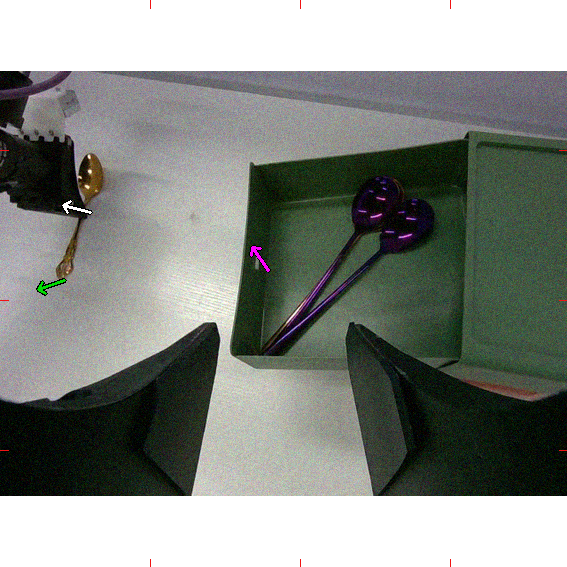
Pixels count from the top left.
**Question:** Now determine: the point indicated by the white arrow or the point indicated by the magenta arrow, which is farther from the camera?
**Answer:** point indicated by the white arrow

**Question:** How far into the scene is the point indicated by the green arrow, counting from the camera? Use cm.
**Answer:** 50.0

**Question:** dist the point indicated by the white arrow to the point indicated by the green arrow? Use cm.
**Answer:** 13.4

